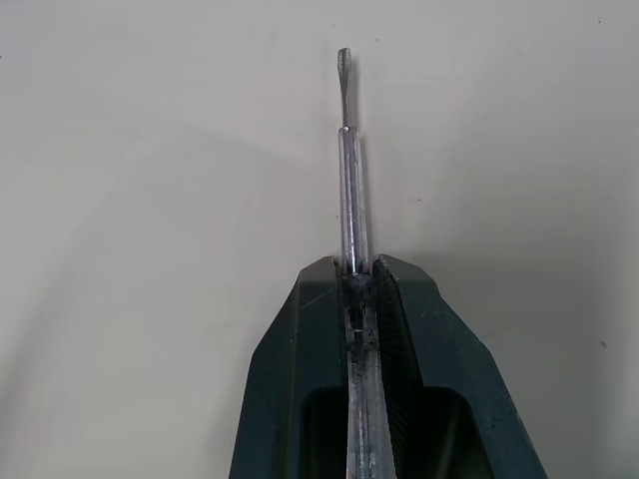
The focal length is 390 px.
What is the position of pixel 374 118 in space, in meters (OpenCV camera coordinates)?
(0.015, -0.032, 0.107)

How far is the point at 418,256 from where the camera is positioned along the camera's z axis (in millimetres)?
101

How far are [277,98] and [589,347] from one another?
0.10 metres

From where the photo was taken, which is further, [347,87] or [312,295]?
[347,87]

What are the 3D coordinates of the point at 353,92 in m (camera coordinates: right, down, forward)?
(0.009, -0.040, 0.108)

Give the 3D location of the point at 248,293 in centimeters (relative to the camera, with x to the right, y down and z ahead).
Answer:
(-1.8, 1.4, 10.1)

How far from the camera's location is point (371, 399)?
3.58 inches

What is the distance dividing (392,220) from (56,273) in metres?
0.09

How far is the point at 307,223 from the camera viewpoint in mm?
103

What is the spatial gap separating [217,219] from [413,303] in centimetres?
5.7

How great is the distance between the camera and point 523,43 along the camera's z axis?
0.363 ft

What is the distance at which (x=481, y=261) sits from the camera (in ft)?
0.33

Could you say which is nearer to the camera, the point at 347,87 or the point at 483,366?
the point at 483,366

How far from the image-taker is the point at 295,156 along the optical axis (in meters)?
0.10

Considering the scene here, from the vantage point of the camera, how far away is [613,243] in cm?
10.1

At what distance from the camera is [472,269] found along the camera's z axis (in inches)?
3.96

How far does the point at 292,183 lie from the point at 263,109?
22 millimetres

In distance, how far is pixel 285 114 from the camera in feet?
0.35

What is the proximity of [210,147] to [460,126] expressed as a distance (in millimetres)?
68

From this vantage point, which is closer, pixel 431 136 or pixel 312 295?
pixel 312 295
